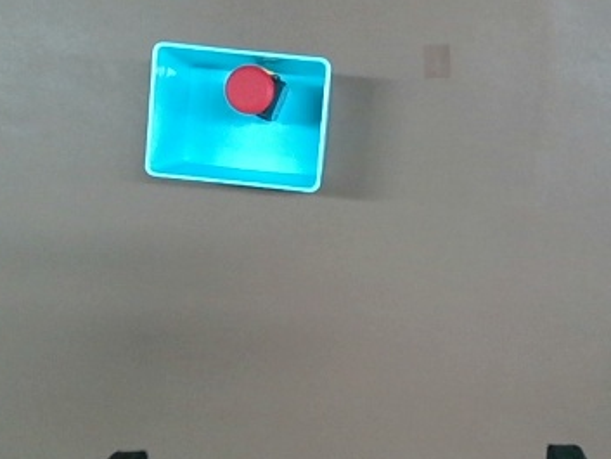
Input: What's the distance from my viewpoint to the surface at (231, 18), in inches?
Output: The surface at (231, 18) sits 24.1 in from the camera.
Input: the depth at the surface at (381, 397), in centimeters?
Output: The distance from the camera to the surface at (381, 397) is 63.8 cm.
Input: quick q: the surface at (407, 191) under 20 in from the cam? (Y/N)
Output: N
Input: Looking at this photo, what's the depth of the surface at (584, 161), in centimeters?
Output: Measured from the camera, the surface at (584, 161) is 58.4 cm away.
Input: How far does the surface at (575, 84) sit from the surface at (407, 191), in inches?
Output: A straight line from the surface at (407, 191) to the surface at (575, 84) would be 7.1 in long.
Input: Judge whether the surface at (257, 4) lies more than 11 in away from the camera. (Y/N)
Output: Y
